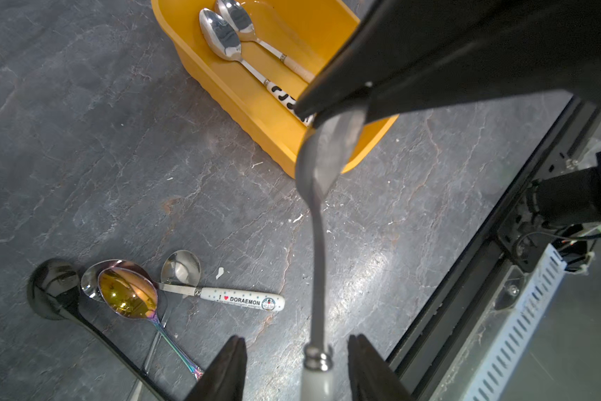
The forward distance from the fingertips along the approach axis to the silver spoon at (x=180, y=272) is 110 millimeters.
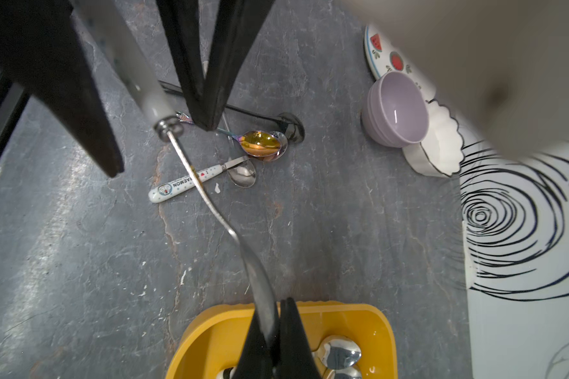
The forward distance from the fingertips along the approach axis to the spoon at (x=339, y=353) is 92 millimeters.
